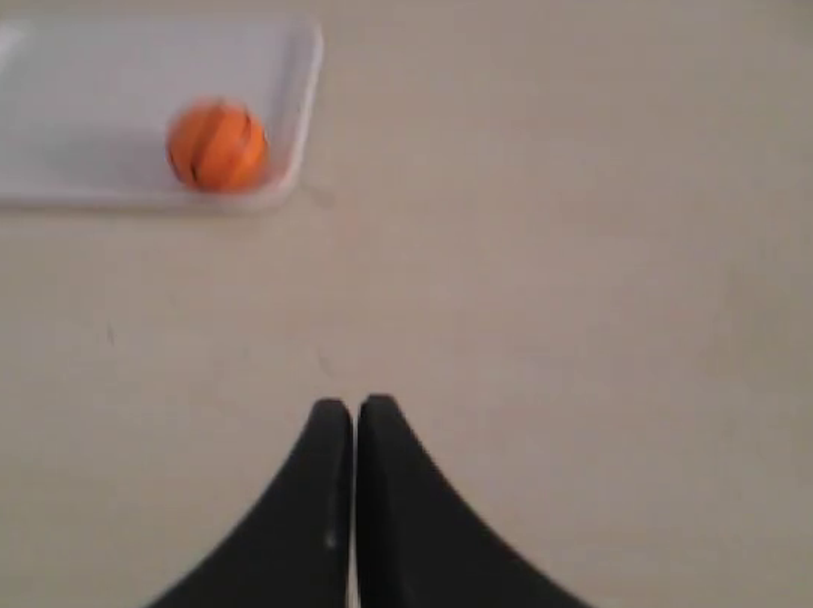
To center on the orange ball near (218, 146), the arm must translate left.
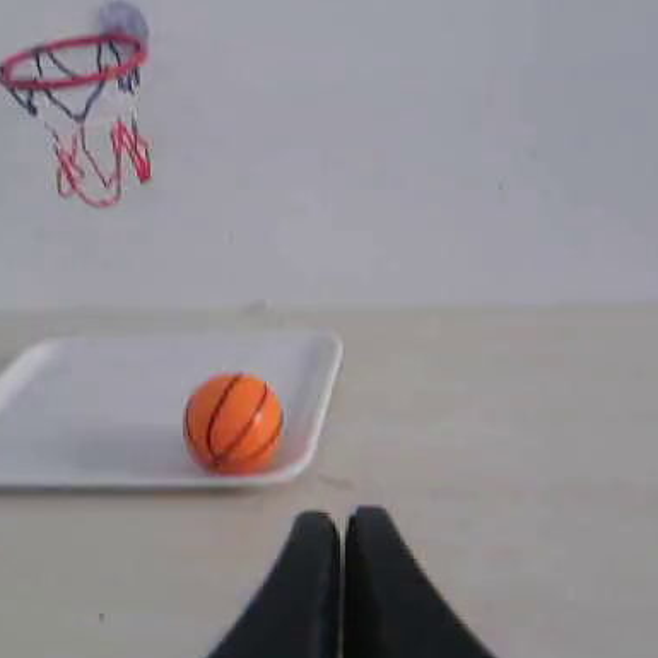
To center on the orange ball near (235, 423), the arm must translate left.
